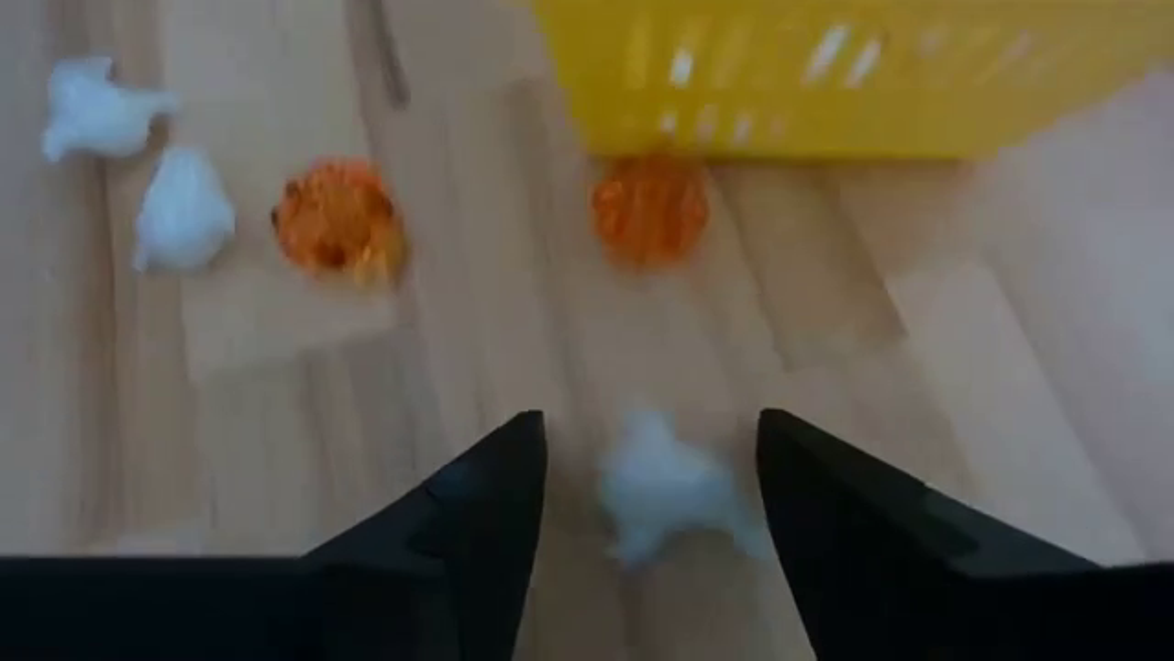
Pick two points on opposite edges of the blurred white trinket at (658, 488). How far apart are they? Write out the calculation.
Real size ≈ 2.5 cm
Endpoints: (600, 491), (737, 486)
Size in pixels = √((737 - 600)² + (491 - 486)²) = 137 px
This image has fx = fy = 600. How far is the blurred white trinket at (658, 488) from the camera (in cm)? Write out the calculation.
Depth = focal length × real size / size in pixels = 600 × 2.5 / 137 = 10.9 cm
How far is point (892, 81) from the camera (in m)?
0.095
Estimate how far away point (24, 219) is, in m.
0.125
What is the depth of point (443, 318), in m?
0.118
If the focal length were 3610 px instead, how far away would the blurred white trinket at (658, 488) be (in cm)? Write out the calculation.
Depth = focal length × real size / size in pixels = 3610 × 2.5 / 137 = 65.9 cm
